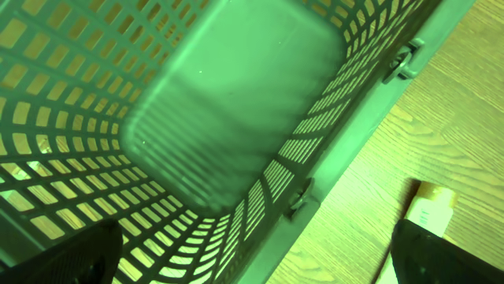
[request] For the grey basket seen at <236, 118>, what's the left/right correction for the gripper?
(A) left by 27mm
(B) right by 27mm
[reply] A
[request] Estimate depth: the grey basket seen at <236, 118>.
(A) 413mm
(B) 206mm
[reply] A
